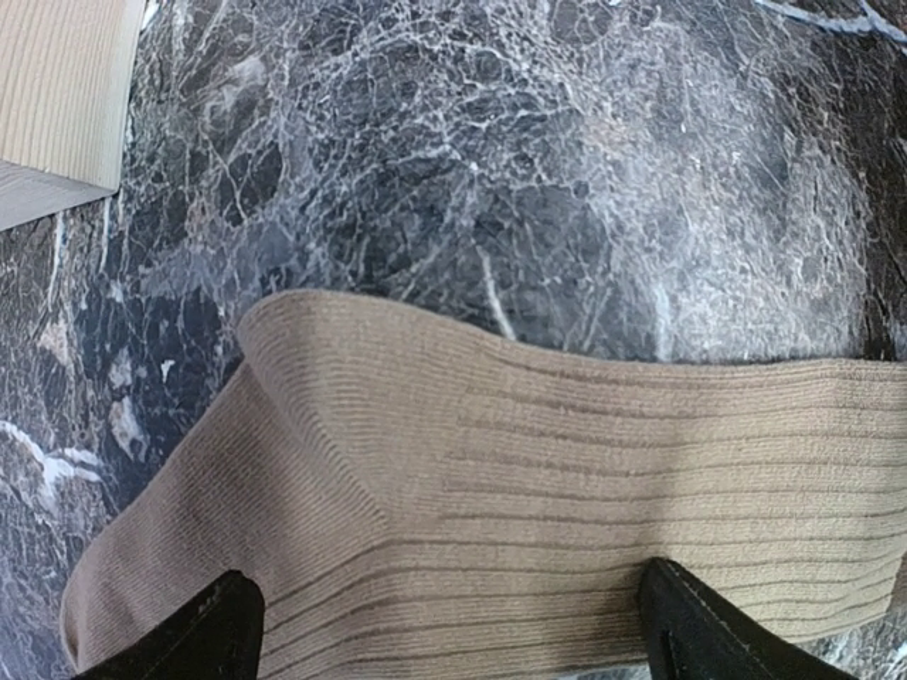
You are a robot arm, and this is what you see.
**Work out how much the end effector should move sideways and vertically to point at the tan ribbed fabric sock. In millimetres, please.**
left by 2 mm and up by 20 mm

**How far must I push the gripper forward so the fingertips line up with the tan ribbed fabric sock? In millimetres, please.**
~11 mm

